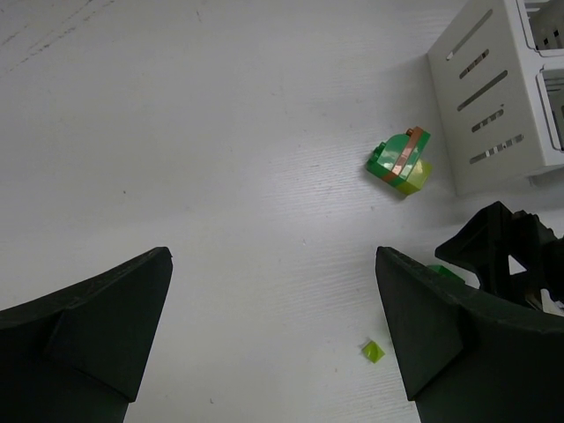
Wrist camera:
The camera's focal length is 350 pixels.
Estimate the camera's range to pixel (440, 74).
413 mm

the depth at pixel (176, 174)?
383 mm

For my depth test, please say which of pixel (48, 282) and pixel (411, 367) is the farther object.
Pixel (48, 282)

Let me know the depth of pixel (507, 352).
61 mm

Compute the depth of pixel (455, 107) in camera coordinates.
392 mm

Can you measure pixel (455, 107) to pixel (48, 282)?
483 mm

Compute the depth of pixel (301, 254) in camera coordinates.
383 mm

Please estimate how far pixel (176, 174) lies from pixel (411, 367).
331 mm

